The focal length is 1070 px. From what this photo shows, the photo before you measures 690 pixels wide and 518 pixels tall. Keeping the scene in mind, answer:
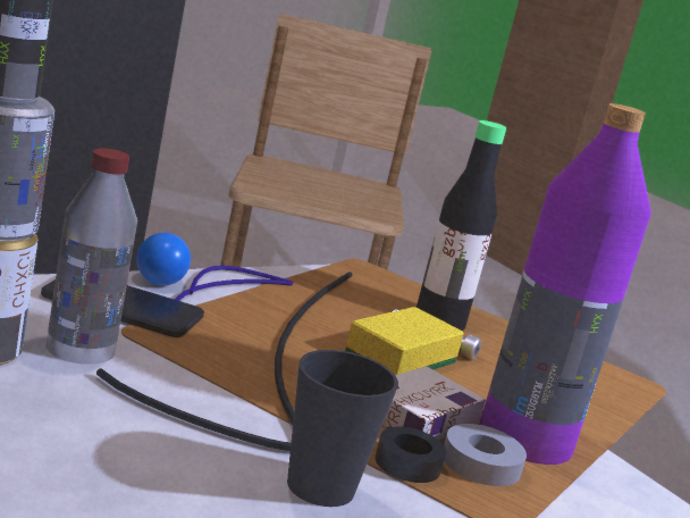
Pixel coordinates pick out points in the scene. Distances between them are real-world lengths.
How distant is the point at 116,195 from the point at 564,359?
0.40 m

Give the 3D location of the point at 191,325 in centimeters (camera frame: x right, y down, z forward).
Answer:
(-14.9, 6.4, 103.3)

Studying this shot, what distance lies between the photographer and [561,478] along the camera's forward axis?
917mm

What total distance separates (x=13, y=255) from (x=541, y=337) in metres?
0.44

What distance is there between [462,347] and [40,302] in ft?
1.40

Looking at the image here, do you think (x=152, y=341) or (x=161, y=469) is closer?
(x=161, y=469)

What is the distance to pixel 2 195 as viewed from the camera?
2.712 feet

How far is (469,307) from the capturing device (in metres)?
1.19

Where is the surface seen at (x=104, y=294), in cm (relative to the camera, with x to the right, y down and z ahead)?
(-20.4, 3.0, 90.8)

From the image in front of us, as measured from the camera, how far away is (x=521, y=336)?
91.7cm

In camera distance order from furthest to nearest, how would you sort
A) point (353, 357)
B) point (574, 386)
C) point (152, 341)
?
1. point (152, 341)
2. point (574, 386)
3. point (353, 357)

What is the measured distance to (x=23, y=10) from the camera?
0.80m

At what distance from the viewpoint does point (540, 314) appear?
90.0cm

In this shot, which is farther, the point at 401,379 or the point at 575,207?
the point at 401,379

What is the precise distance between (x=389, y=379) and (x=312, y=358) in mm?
61

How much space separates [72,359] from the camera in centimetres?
92.2

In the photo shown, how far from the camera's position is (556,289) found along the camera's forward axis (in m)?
0.89
